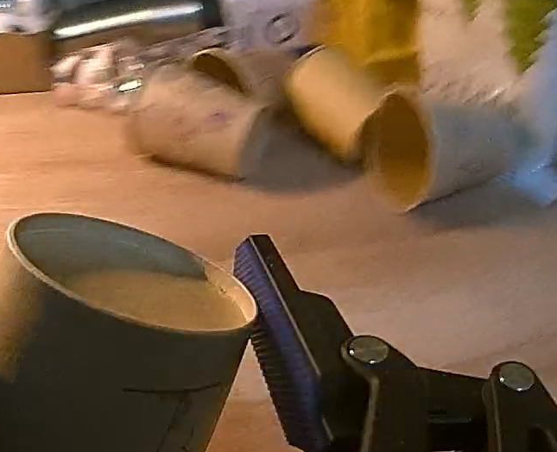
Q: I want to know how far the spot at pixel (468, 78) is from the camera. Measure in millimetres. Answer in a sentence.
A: The spot at pixel (468, 78) appears at a camera distance of 372 millimetres.
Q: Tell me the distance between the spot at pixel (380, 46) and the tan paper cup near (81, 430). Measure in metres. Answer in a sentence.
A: The actual distance between the spot at pixel (380, 46) and the tan paper cup near (81, 430) is close to 0.422 metres.
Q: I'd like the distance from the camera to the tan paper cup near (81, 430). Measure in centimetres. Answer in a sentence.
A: The tan paper cup near (81, 430) has a depth from the camera of 8.3 centimetres.
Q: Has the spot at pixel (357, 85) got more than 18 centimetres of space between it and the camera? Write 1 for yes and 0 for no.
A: 1
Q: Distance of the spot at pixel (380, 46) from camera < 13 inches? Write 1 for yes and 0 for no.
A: 0
